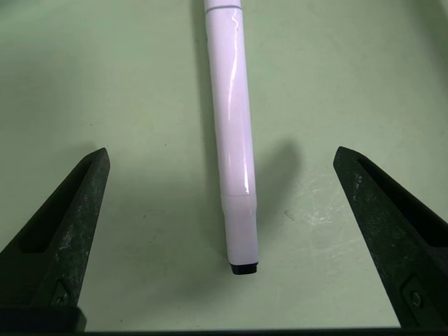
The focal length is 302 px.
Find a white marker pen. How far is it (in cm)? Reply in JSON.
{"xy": [232, 130], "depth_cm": 13.1}
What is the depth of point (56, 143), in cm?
13.8
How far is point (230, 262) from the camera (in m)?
0.136
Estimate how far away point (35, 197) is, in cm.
13.8
